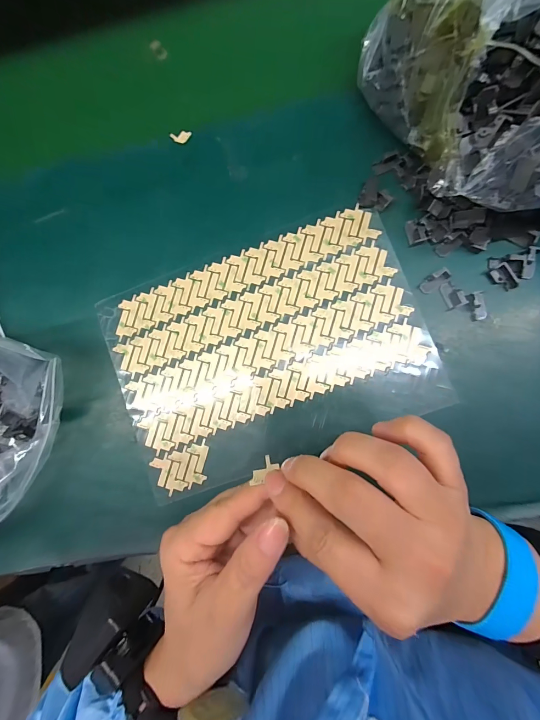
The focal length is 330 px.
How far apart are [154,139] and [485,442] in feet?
1.20

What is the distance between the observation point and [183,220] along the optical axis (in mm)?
281

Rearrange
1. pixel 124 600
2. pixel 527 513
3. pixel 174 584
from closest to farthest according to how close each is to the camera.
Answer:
pixel 174 584 < pixel 124 600 < pixel 527 513

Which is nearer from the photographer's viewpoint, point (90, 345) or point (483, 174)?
point (483, 174)

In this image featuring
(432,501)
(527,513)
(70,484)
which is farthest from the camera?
(70,484)

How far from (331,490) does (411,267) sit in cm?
19.7

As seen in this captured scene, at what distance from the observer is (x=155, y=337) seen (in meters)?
0.28

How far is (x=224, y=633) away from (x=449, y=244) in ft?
0.95

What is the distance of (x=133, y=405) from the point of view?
0.28 metres

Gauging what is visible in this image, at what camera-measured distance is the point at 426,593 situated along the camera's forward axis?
0.13 metres

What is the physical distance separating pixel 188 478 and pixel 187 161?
265 millimetres

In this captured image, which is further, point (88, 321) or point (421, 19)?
point (88, 321)

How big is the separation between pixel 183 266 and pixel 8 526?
260 mm

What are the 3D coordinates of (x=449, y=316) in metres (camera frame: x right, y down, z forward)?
(0.139, -0.034, 0.259)

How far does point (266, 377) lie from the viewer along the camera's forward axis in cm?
26.7

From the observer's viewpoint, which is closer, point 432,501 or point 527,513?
point 432,501

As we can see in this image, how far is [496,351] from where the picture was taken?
0.828 feet

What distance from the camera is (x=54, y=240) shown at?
29.4 centimetres

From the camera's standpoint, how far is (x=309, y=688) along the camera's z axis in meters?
0.19

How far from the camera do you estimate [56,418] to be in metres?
0.27

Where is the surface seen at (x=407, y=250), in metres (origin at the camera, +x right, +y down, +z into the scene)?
(0.109, -0.086, 0.264)

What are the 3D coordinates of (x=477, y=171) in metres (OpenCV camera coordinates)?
(0.126, -0.114, 0.203)

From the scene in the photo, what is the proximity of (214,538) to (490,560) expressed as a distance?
142 millimetres
